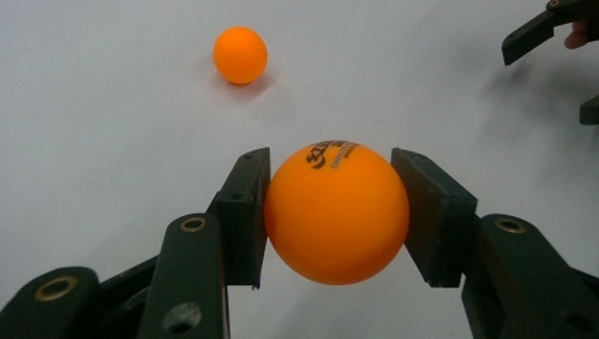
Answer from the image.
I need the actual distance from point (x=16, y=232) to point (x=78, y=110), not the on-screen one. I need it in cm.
Approximately 8.7 centimeters.
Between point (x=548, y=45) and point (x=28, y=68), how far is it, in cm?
roughly 47.1 centimeters
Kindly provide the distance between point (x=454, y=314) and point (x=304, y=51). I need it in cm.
Around 22.5 centimeters.
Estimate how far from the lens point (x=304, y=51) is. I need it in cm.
26.8 centimeters, roughly.
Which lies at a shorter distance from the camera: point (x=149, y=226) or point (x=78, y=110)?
Closer: point (x=149, y=226)
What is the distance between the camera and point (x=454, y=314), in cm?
Somewhere near 17.4 centimeters.
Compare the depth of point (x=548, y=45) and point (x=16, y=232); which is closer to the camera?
Should be point (x=16, y=232).
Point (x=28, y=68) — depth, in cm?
I'd estimate 22.4 centimeters.
